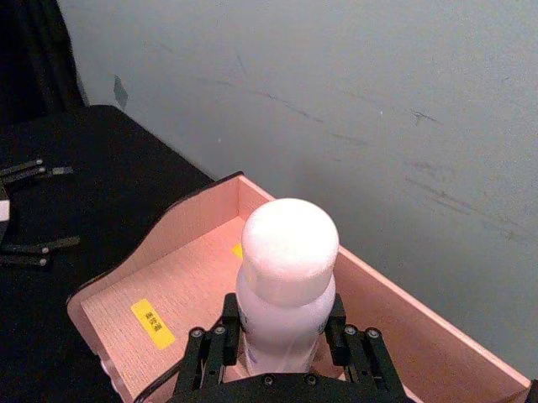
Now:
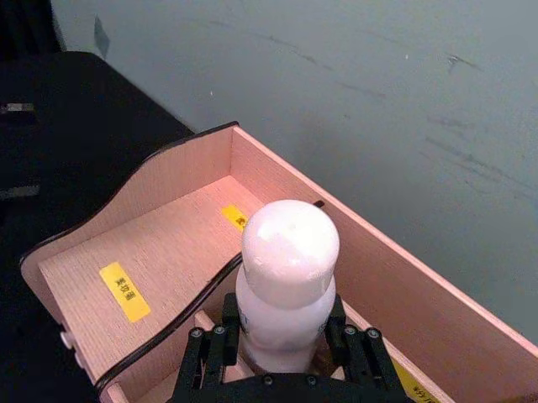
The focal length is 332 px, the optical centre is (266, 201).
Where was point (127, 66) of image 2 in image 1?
[143, 117]
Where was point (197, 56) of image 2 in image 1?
[206, 109]
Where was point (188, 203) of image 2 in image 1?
[203, 243]
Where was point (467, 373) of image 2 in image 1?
[450, 385]
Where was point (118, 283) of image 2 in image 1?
[147, 316]
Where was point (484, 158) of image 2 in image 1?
[454, 194]
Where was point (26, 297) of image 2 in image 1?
[66, 332]
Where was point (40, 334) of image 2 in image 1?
[79, 364]
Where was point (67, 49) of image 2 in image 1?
[90, 103]
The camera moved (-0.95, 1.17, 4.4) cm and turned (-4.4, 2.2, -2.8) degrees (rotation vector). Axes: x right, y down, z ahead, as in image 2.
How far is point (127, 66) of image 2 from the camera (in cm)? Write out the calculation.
Same point in image 1: (143, 117)
Lens distortion: small
Corrected for the turn = (143, 117) rotated by (4.4, -2.2, 2.8) degrees = (130, 81)
Parallax in y = 81 - 66 = 15 px
Pixels from centre = 81 - 201 = -120 px
Depth = (focal length * move down - pixels from centre * move ahead) / parallax = (332 * 1.17 - (-120) * 4.4) / 15 = (388.44 - (-528)) / 15 = 916.44 / 15 = 61.1 cm
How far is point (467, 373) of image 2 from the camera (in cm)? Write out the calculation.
Same point in image 1: (450, 385)
Lens distortion: small
Corrected for the turn = (450, 385) rotated by (4.4, -2.2, 2.8) degrees = (419, 358)
Parallax in x = 419 - 467 = -48 px
Pixels from centre = 419 - 266 = 153 px
Depth = (focal length * move right - pixels from centre * move ahead) / parallax = (332 * (-0.95) - 153 * 4.4) / (-48) = (-315.4 - 673.2) / (-48) = -988.6 / (-48) = 20.6 cm
